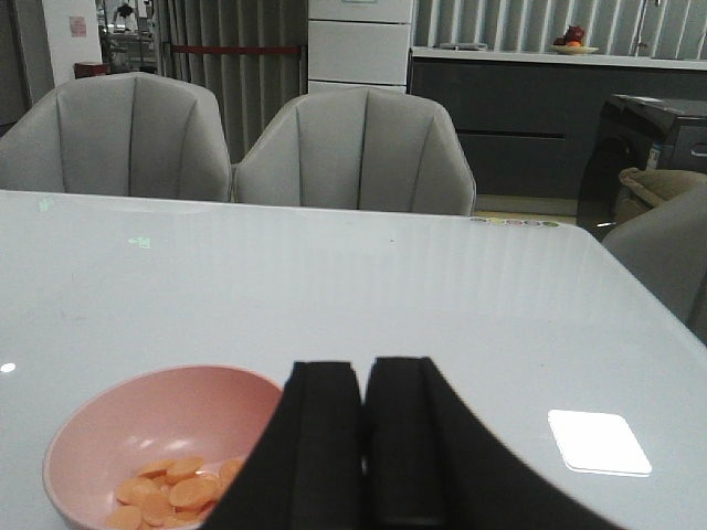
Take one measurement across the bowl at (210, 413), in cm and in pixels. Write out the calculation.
True span ≈ 13.4 cm
Edges: (45, 490), (266, 378)
Span in the image = √((266 − 45)² + (490 − 378)²) = 248 px
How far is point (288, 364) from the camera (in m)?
0.476
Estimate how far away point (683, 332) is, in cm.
56.7
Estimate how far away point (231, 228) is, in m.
0.797
